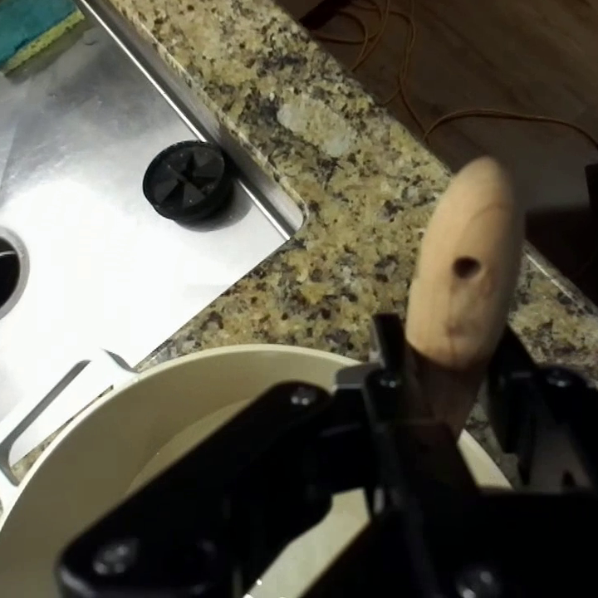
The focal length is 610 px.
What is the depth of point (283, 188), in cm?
41.7
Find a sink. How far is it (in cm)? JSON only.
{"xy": [71, 208], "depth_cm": 62.5}
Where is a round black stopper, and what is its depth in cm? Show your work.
Pixel: (188, 182)
Opposite edges: (142, 182), (233, 182)
Apparent span = 233 - 142 = 91 px
Real span: about 8.8 cm
Depth = focal length * real span / apparent span = 610 * 8.8 / 91 = 59.0 cm
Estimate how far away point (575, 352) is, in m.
0.353
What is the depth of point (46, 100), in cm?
66.4
